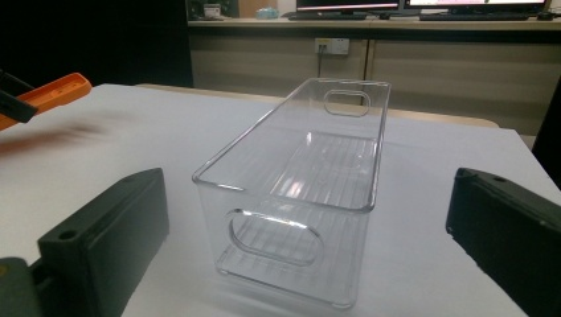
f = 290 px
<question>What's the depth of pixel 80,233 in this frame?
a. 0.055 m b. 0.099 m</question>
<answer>a</answer>
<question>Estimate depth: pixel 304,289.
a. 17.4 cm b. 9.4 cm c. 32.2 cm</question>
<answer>a</answer>
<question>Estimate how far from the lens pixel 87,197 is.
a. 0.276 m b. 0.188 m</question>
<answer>a</answer>
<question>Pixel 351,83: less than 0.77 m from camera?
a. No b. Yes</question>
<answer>b</answer>
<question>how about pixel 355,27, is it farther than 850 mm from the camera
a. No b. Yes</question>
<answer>b</answer>
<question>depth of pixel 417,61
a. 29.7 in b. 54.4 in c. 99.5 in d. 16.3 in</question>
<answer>b</answer>
